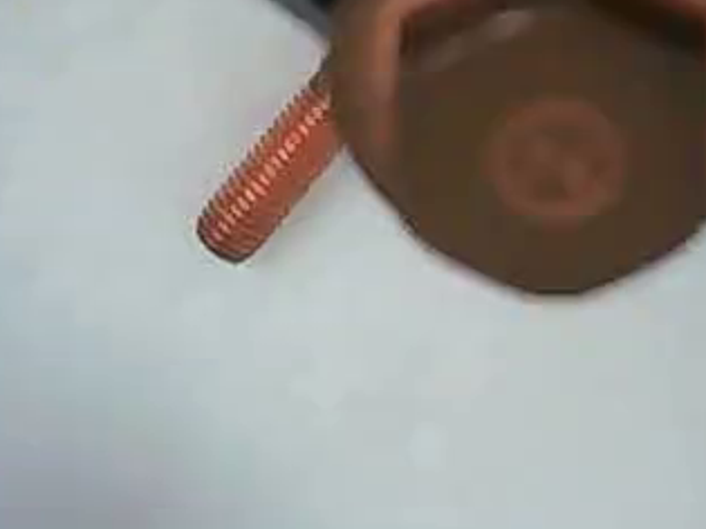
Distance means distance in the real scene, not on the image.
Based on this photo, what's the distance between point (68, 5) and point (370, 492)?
It's about 18.9 centimetres.
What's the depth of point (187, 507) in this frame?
The camera is 29.6 centimetres from point (187, 507).
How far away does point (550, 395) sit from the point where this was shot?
Looks like 31.0 centimetres.
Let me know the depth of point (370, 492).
It's roughly 29.9 centimetres from the lens.
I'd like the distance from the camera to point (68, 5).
Close to 34.0 centimetres.
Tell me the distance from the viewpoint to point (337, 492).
Roughly 29.9 centimetres from the viewpoint.
